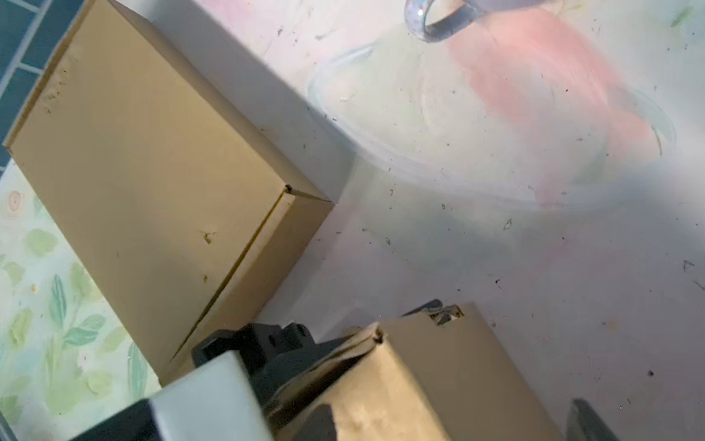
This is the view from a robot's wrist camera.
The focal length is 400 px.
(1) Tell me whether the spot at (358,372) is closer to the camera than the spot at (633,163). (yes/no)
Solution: yes
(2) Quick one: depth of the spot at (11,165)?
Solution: The distance from the camera to the spot at (11,165) comes out to 21.2 inches.
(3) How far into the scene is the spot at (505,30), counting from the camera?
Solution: From the viewpoint of this photo, the spot at (505,30) is 10.5 inches away.
